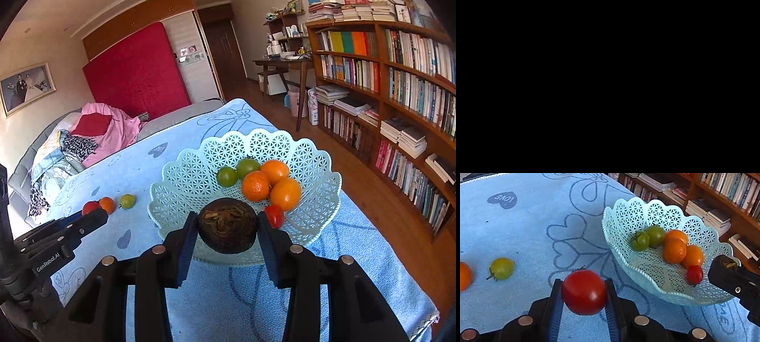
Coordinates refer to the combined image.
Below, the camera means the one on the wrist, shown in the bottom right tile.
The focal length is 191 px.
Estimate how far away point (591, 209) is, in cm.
36.1
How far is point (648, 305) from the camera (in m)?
0.210
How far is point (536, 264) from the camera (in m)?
0.248
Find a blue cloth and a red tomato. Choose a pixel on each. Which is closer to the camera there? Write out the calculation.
Blue cloth: pixel (502, 199), depth ~ 36.7 cm
Red tomato: pixel (584, 292), depth ~ 10.5 cm
Compare the depths: 10.5 < 36.7
Answer: red tomato
